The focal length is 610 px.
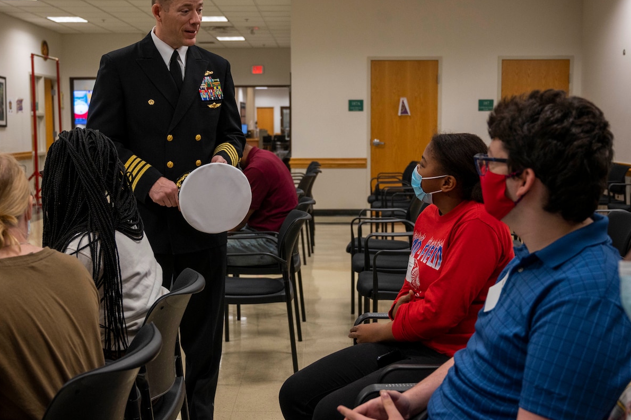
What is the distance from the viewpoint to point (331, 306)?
4208 mm

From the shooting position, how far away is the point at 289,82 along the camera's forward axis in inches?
551

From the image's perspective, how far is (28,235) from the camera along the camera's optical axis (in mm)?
1267

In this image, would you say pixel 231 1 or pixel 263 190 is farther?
pixel 231 1

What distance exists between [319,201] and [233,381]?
5.79m

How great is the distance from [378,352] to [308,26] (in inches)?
278

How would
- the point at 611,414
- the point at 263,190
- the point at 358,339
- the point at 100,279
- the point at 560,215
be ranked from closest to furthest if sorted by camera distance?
1. the point at 611,414
2. the point at 560,215
3. the point at 100,279
4. the point at 358,339
5. the point at 263,190

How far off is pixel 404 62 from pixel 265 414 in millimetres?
6587

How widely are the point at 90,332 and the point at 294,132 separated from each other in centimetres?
734

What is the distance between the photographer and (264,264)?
3247 millimetres

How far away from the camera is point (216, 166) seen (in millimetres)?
2038

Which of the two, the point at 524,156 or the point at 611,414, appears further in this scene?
the point at 524,156

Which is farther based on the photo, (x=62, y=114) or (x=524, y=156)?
(x=62, y=114)

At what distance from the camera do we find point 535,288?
3.46ft

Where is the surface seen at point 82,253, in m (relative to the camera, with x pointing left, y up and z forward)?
(0.57, -0.10, 1.49)

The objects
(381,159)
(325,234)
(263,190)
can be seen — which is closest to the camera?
(263,190)

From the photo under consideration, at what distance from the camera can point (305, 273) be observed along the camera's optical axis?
5.20 meters

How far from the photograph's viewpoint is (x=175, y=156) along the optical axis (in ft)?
7.23

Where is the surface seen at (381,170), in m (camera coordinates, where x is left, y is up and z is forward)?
(-0.94, 0.56, 8.59)

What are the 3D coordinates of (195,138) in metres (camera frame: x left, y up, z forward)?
(0.44, 0.26, 2.23)

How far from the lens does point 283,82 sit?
1381 cm

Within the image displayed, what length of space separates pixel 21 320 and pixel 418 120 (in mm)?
7767

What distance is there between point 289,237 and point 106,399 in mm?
1945
